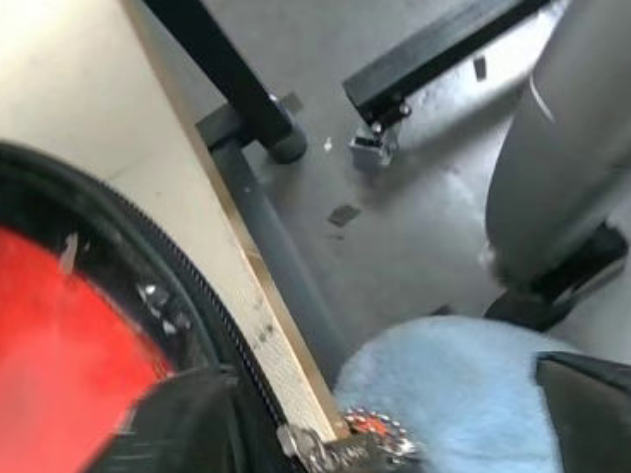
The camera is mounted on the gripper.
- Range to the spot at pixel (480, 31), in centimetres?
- 86.3 cm
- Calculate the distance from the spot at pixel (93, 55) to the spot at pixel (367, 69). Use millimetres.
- 701 mm
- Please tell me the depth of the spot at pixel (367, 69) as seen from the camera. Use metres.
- 0.878 m
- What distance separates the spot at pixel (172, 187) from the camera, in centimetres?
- 18.0 cm
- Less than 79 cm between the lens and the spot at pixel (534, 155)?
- yes
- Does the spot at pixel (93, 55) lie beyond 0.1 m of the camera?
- yes
